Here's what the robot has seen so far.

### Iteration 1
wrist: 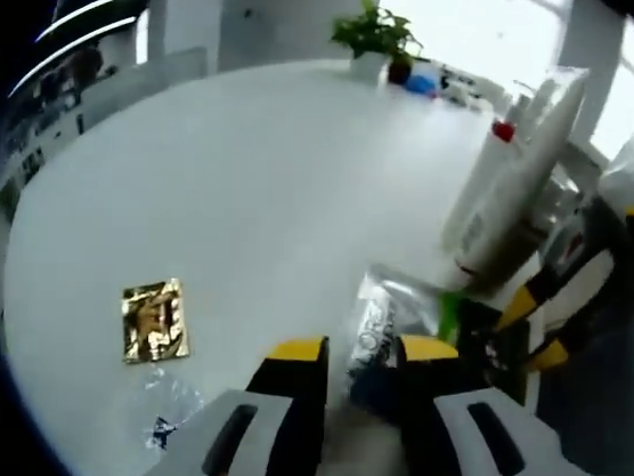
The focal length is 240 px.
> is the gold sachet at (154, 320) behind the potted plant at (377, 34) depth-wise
No
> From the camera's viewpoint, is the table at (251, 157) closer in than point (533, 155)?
No
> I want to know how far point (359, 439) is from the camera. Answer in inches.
4.1

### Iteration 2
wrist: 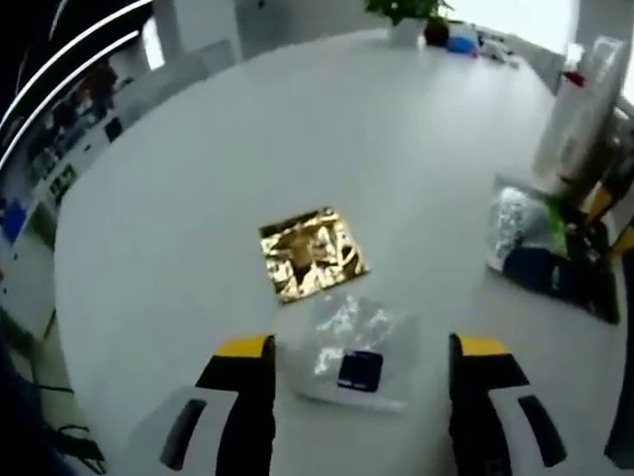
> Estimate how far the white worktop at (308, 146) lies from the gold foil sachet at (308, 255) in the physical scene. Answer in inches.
5.4
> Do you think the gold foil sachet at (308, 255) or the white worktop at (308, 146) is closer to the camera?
gold foil sachet
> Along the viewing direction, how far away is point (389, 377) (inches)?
4.3
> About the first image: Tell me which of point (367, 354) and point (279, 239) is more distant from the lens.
point (279, 239)
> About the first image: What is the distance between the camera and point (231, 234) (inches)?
8.1
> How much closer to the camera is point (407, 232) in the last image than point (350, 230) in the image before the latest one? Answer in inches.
2.1
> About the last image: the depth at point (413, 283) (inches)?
5.5
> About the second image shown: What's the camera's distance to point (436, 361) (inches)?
4.3
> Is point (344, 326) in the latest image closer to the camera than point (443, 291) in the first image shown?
Yes
